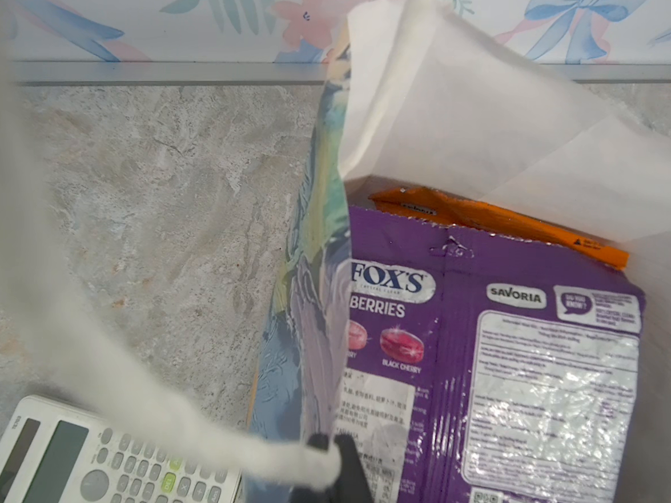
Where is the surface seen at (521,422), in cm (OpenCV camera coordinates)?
(7.0, 6.0, 14.7)

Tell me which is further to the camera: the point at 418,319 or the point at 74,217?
the point at 74,217

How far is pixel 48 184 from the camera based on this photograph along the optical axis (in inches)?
13.15

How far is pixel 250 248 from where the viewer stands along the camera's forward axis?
0.349 meters

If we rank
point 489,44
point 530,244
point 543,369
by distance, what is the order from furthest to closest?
point 530,244, point 543,369, point 489,44

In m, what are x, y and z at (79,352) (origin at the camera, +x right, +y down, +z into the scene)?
(-0.202, 0.074, 0.307)

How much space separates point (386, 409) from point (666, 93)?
572 mm

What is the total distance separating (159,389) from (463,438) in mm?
250

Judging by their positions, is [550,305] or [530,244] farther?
[530,244]

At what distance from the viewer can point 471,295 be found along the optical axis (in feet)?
0.514

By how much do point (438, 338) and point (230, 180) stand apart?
0.266m

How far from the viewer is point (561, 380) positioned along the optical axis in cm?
14.4

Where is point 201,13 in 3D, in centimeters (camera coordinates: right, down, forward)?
(-12.6, -21.0, 35.1)

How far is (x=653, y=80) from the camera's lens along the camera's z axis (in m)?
0.481

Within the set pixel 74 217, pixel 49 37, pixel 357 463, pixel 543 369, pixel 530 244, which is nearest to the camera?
pixel 357 463

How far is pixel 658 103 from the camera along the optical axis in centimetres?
47.1

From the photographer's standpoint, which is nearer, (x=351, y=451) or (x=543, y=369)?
(x=351, y=451)

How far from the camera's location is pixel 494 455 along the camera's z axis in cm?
14.9

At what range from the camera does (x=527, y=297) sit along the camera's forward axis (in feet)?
0.499

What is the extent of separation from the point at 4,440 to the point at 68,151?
0.219 metres

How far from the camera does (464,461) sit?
15.1 cm

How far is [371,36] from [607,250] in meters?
0.127

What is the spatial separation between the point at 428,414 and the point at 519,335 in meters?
0.045
